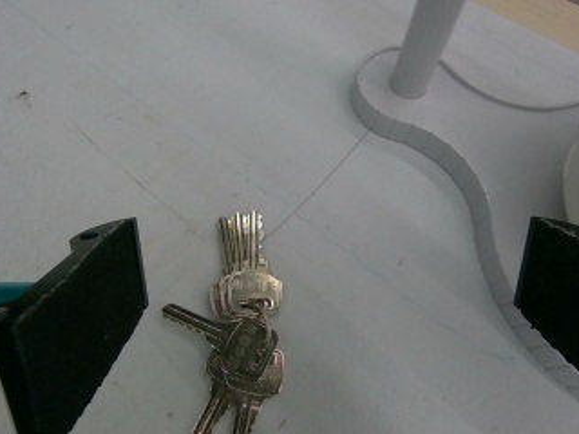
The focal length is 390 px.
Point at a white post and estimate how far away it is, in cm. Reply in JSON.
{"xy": [417, 62], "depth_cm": 19.6}
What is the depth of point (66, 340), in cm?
6.5
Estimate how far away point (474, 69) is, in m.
0.237
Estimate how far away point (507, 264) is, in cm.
17.5
